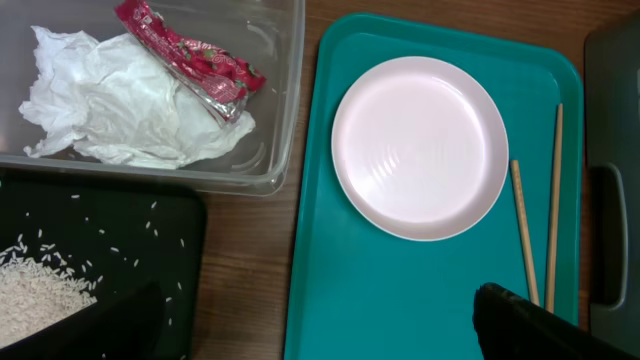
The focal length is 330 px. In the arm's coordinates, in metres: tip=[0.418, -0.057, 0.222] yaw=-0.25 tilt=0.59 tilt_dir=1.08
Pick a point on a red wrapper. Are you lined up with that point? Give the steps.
Red wrapper: pixel (216, 74)
Where the gripper would land: (282, 240)
Error right in the picture ~ -0.064 m
Error up in the picture ~ 0.148 m
Picture right, in the arm's axes = (cos(yaw), sin(yaw)) = (cos(-0.25), sin(-0.25)) = (0.969, -0.247)
Picture up, in the arm's axes = (-sin(yaw), cos(yaw)) = (0.247, 0.969)
Move = error right * picture right + error up * picture up = -0.064 * (0.969, -0.247) + 0.148 * (0.247, 0.969) = (-0.025, 0.159) m
Goal = tip + move = (0.418, -0.057) + (-0.025, 0.159) = (0.393, 0.102) m
Length of the move = sqrt((-0.025)**2 + 0.159**2) = 0.161 m
Lined up (within 0.02 m)? 0.161 >= 0.02, so no
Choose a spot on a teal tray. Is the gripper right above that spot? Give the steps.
Teal tray: pixel (383, 288)
Where the gripper would land: (282, 240)
Error right in the picture ~ 0.102 m
Error up in the picture ~ -0.047 m
Picture right, in the arm's axes = (cos(yaw), sin(yaw)) = (cos(-0.25), sin(-0.25)) = (0.969, -0.247)
Picture up, in the arm's axes = (-sin(yaw), cos(yaw)) = (0.247, 0.969)
Move = error right * picture right + error up * picture up = 0.102 * (0.969, -0.247) + (-0.047) * (0.247, 0.969) = (0.087, -0.071) m
Goal = tip + move = (0.418, -0.057) + (0.087, -0.071) = (0.505, -0.128) m
Length of the move = sqrt(0.087**2 + (-0.071)**2) = 0.112 m
Lined up (within 0.02 m)? 0.112 >= 0.02, so no
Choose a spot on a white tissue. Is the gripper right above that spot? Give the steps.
White tissue: pixel (112, 108)
Where the gripper would land: (282, 240)
Error right in the picture ~ -0.150 m
Error up in the picture ~ 0.114 m
Picture right, in the arm's axes = (cos(yaw), sin(yaw)) = (cos(-0.25), sin(-0.25)) = (0.969, -0.247)
Picture up, in the arm's axes = (-sin(yaw), cos(yaw)) = (0.247, 0.969)
Move = error right * picture right + error up * picture up = -0.150 * (0.969, -0.247) + 0.114 * (0.247, 0.969) = (-0.117, 0.148) m
Goal = tip + move = (0.418, -0.057) + (-0.117, 0.148) = (0.301, 0.091) m
Length of the move = sqrt((-0.117)**2 + 0.148**2) = 0.189 m
Lined up (within 0.02 m)? 0.189 >= 0.02, so no
